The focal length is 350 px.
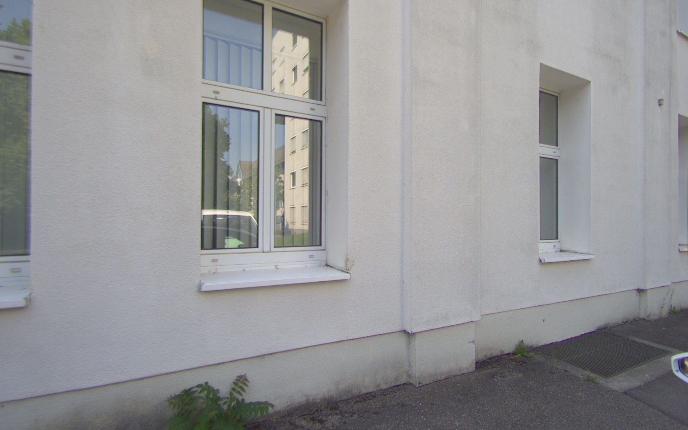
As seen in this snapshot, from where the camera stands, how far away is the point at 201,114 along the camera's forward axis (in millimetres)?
3196

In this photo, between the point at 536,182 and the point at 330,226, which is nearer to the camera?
the point at 330,226

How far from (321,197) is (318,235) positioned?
338mm

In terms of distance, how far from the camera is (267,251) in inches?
119

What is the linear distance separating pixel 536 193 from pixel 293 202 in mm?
3859

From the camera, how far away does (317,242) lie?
330 cm

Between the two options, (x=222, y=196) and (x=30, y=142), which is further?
(x=222, y=196)

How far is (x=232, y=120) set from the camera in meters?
3.38

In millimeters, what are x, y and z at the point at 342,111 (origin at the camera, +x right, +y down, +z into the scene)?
(-38, -852, 2941)

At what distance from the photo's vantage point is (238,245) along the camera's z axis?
3330 millimetres

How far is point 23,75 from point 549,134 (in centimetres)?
579

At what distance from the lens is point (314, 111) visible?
3.26 meters

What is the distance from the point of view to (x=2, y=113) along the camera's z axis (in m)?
2.54

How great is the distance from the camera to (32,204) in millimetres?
1948

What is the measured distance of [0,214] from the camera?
256 cm

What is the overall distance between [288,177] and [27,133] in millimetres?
1984

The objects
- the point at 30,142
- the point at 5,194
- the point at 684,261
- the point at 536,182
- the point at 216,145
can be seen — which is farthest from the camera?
the point at 684,261

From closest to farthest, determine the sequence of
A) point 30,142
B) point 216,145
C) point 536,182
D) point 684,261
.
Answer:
point 30,142
point 216,145
point 536,182
point 684,261

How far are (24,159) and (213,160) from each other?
4.81ft

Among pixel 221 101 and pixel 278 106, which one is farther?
pixel 278 106

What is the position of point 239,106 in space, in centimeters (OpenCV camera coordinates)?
(-92, -92, 303)

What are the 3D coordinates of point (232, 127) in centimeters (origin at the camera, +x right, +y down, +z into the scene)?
(-110, -83, 339)

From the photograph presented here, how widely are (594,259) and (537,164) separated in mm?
1514
